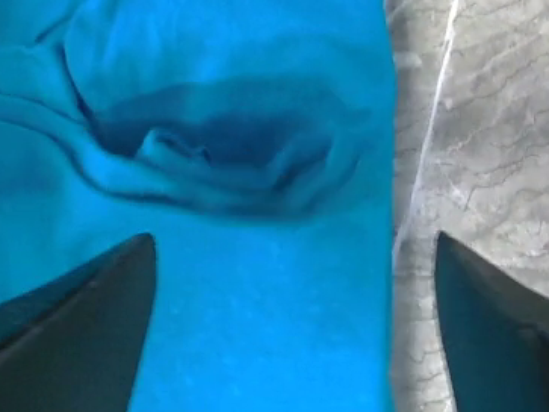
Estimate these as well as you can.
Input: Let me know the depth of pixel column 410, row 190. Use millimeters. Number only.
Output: 192
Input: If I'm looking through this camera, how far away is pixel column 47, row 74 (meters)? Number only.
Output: 0.210
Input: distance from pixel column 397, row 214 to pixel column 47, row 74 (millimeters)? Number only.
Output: 130
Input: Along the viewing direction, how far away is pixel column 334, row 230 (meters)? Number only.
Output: 0.195
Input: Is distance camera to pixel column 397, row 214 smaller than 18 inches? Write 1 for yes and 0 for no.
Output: 1
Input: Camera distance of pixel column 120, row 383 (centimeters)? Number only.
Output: 12.7
